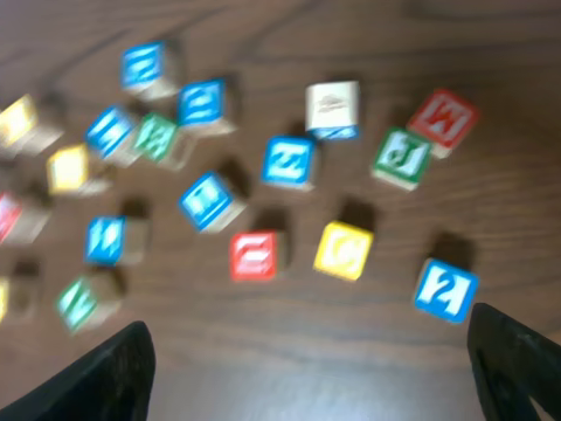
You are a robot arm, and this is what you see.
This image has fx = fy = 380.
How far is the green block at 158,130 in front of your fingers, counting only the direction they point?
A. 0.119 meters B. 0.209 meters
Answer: B
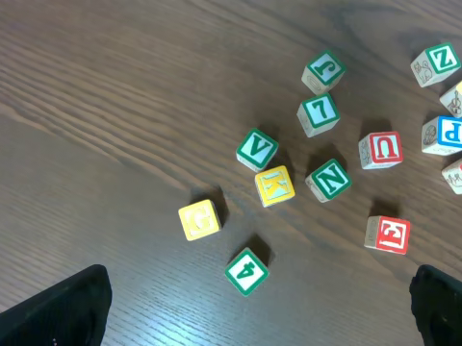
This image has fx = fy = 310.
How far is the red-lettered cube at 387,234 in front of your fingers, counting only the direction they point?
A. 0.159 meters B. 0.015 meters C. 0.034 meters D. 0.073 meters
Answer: A
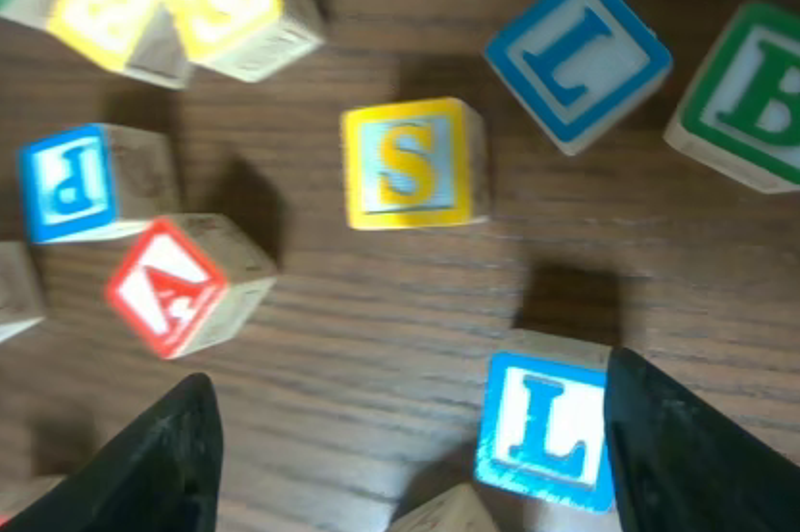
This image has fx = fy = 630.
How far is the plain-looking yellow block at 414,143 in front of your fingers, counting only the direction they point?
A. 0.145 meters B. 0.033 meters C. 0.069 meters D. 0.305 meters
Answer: C
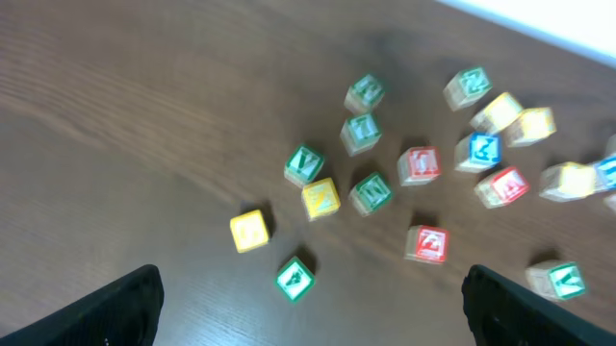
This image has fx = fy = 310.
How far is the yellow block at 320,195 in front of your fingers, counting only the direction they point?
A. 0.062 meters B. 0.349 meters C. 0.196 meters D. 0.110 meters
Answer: C
